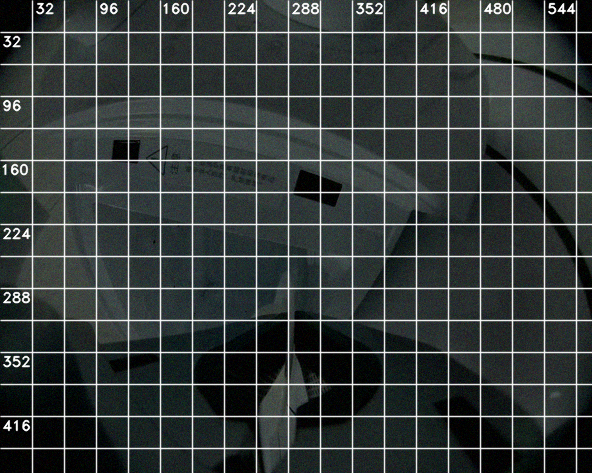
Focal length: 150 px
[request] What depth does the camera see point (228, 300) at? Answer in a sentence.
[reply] Point (228, 300) appears at a camera distance of 35.3 centimetres.
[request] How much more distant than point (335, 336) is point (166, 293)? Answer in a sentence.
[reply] Along the viewing axis, point (166, 293) lies beyond point (335, 336) by 12.6 centimetres.
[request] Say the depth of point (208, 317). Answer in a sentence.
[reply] The z-distance from the camera to point (208, 317) is 28.5 centimetres.
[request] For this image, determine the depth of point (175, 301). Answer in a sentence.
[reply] The photo places point (175, 301) at a depth of 21.6 centimetres.
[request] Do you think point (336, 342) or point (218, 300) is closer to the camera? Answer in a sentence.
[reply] Of point (336, 342) and point (218, 300), the shallower in depth is point (336, 342).
